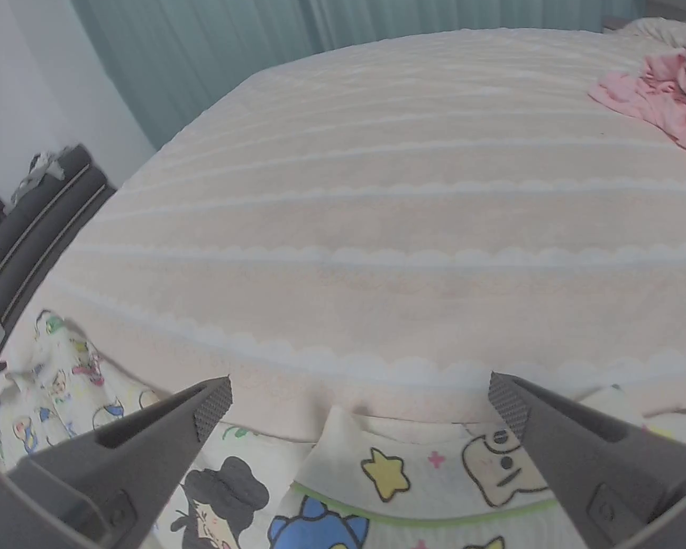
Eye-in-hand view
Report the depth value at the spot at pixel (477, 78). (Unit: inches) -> Its depth is about 13.9 in.
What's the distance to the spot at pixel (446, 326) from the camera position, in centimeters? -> Maybe 14.9 cm.
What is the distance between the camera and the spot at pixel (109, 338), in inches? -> Roughly 8.5 in.
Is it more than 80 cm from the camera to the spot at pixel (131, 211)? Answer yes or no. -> No.
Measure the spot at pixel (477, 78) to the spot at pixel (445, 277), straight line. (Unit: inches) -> Estimated: 15.8 in.
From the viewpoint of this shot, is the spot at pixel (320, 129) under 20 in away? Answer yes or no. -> Yes.
